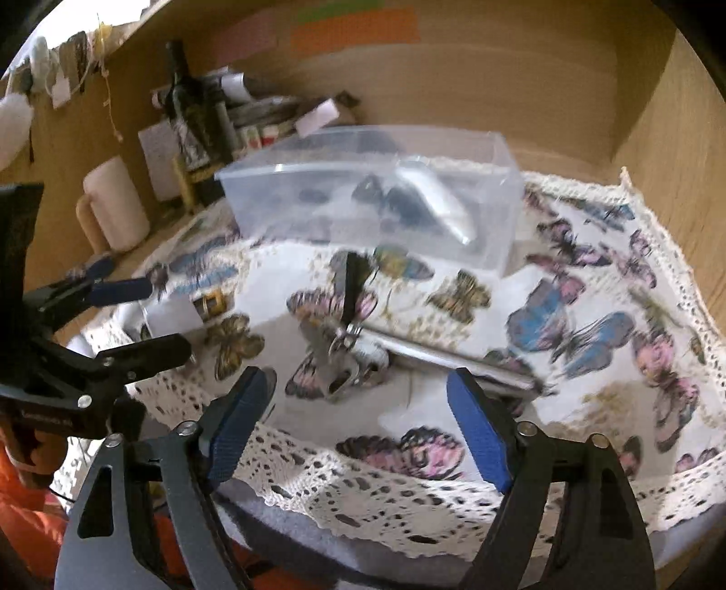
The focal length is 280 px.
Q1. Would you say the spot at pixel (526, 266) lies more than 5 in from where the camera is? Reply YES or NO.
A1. YES

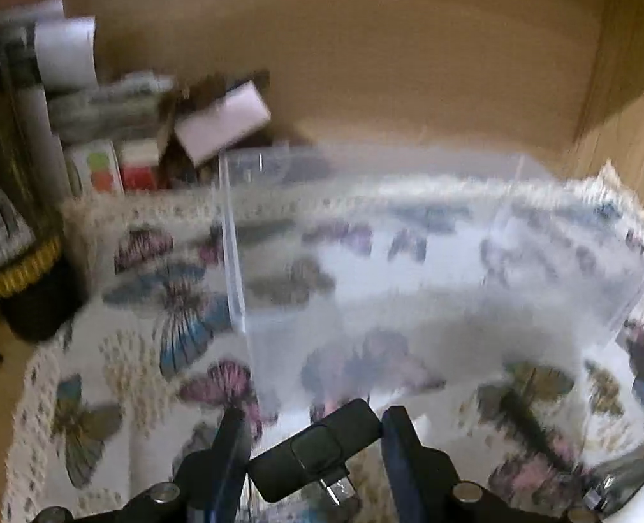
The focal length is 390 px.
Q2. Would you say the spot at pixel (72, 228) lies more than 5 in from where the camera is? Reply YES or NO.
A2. YES

